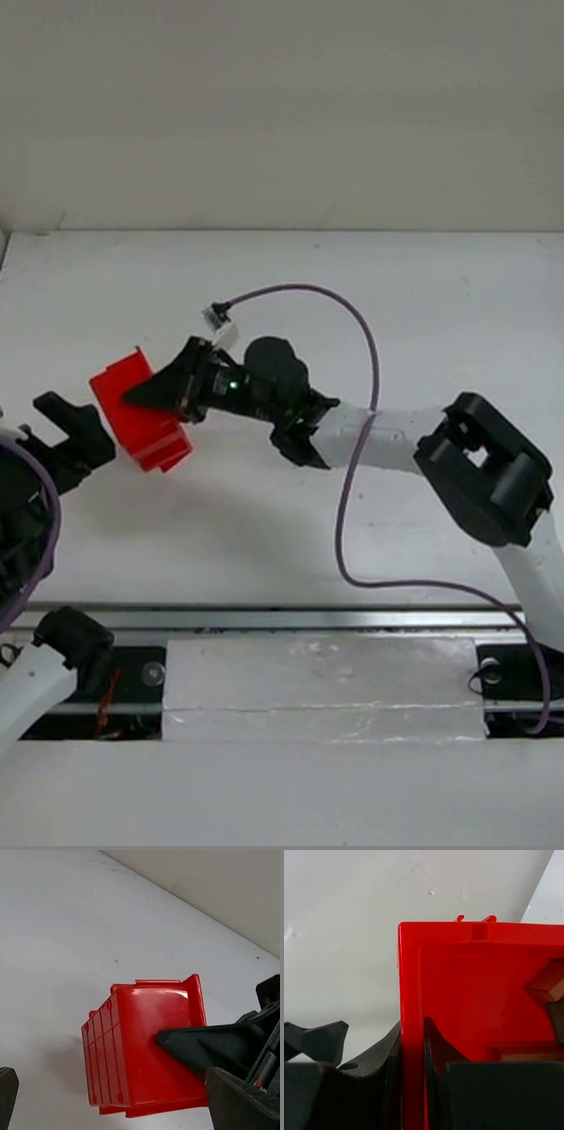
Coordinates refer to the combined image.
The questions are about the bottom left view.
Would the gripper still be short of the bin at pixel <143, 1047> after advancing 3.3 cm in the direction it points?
Yep
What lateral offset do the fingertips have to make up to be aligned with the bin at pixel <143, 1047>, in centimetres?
Right by 2.5 cm
